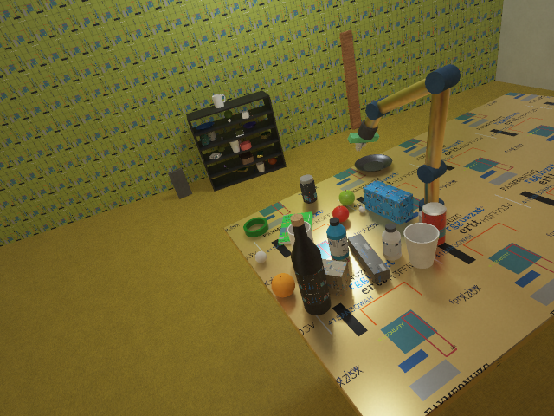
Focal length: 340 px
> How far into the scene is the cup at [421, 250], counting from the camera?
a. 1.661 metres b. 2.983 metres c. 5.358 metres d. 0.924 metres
d
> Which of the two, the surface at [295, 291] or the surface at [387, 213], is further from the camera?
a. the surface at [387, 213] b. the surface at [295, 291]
a
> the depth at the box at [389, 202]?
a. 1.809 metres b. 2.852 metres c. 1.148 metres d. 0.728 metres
c
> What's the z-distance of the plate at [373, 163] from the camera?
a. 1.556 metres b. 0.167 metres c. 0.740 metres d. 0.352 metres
a
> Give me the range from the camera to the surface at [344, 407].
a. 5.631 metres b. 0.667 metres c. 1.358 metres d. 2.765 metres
c
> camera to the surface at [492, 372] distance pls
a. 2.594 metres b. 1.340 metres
b
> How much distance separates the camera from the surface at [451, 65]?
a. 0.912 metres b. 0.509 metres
a
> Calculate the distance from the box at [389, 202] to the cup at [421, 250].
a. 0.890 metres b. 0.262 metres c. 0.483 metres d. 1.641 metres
b
